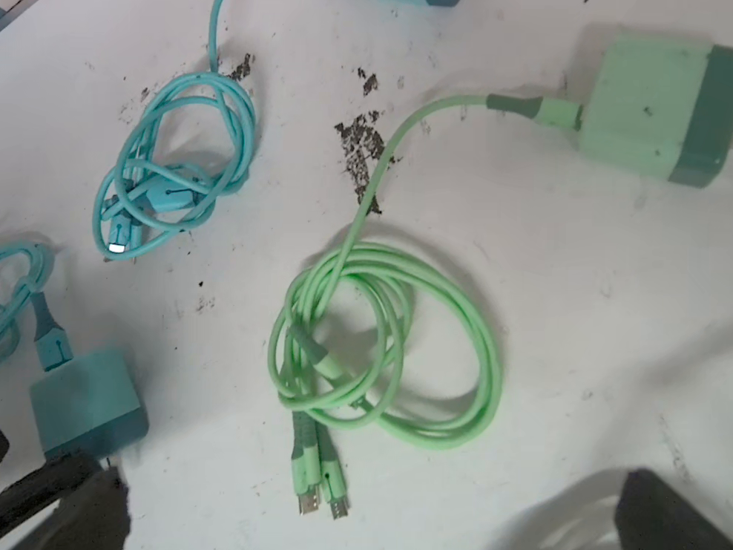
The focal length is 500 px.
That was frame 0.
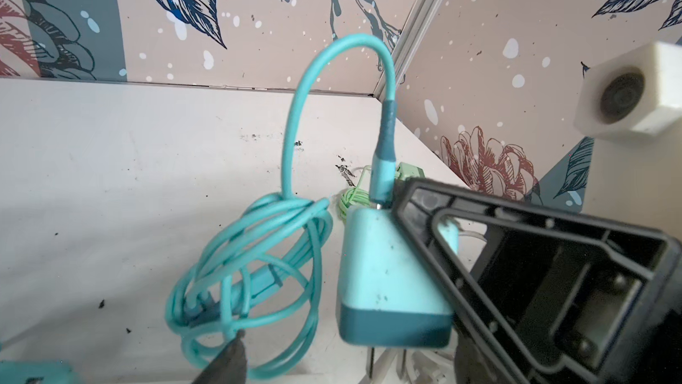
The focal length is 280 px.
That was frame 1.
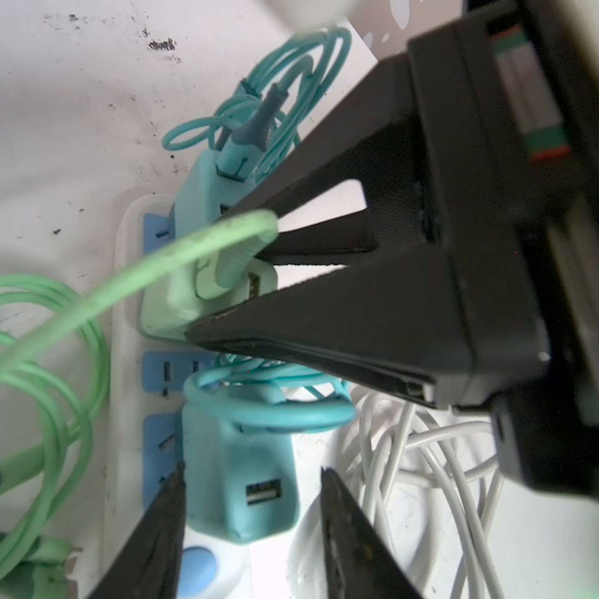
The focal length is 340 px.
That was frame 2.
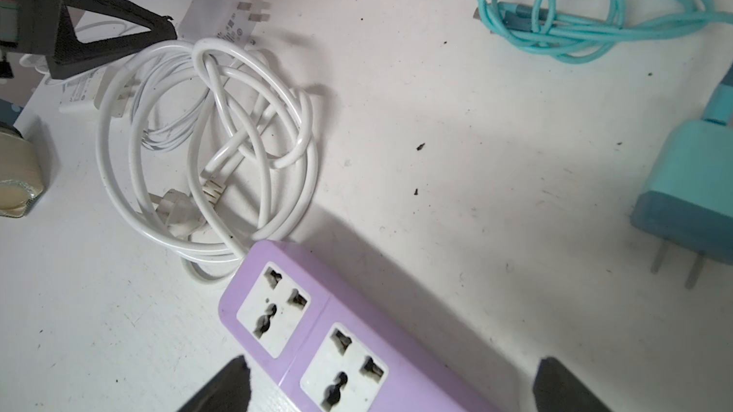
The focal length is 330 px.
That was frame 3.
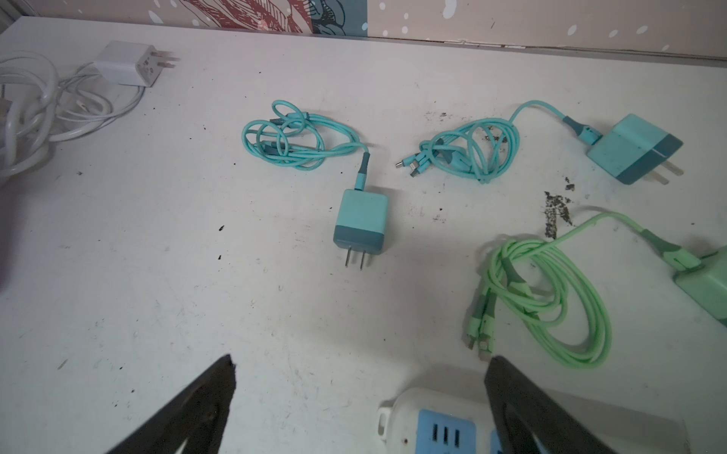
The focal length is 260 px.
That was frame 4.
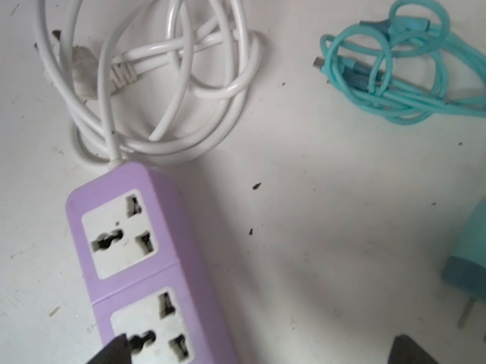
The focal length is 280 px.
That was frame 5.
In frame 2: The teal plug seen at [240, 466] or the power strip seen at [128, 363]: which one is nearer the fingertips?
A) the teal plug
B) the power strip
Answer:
A) the teal plug
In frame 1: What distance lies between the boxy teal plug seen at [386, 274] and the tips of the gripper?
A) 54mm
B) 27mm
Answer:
B) 27mm
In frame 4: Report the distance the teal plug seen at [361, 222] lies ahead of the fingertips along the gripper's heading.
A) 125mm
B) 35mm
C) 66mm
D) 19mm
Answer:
A) 125mm
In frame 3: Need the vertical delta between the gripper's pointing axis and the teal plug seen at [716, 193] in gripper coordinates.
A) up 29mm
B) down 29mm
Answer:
A) up 29mm
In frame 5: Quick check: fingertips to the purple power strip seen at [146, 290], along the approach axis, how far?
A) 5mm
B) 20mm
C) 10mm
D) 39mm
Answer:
D) 39mm
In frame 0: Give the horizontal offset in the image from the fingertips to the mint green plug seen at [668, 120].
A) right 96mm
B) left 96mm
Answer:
A) right 96mm
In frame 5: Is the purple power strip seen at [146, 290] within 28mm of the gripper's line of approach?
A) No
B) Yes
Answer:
A) No
